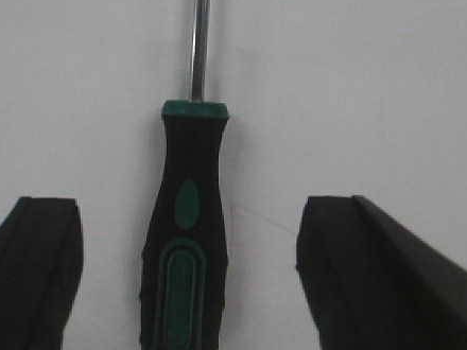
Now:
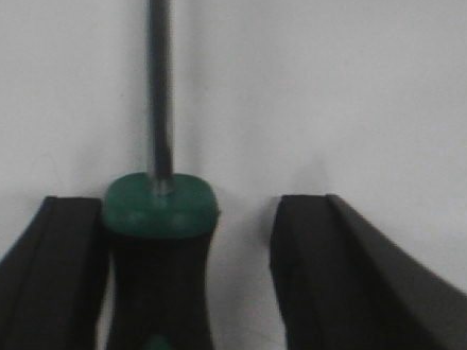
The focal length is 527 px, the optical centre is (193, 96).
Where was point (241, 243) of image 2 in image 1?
[228, 153]
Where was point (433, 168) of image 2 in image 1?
[341, 107]
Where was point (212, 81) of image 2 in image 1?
[214, 52]
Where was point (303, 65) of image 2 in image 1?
[265, 44]
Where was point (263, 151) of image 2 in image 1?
[242, 95]
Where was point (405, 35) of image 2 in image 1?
[322, 29]
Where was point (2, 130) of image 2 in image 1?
[89, 79]
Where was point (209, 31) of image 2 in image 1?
[213, 23]
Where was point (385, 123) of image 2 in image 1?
[313, 80]
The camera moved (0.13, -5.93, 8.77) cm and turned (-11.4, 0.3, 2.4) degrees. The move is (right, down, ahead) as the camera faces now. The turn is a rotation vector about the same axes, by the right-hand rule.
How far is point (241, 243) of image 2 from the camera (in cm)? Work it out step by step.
Match in image 1: (228, 153)
Lens distortion: small
Corrected for the turn = (228, 153) rotated by (11.4, -0.3, -2.4) degrees = (225, 46)
Parallax in y = 46 − 243 = -197 px
Pixels from centre = 46 − 96 = -50 px
Depth = (focal length × move down − pixels from centre × move ahead) ÷ parallax = (527 × (-5.93) − (-50) × 8.77) ÷ (-197) = (-3125.11 − (-438.5)) ÷ (-197) = -2686.61 ÷ (-197) = 13.6 cm
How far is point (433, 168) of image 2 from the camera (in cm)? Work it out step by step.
Match in image 1: (341, 107)
Lens distortion: small
Corrected for the turn = (341, 107) rotated by (11.4, -0.3, -2.4) degrees = (339, -5)
Parallax in y = -5 − 168 = -173 px
Pixels from centre = -5 − 96 = -101 px
Depth = (focal length × move down − pixels from centre × move ahead) ÷ parallax = (527 × (-5.93) − (-101) × 8.77) ÷ (-173) = (-3125.11 − (-885.77)) ÷ (-173) = -2239.34 ÷ (-173) = 12.9 cm
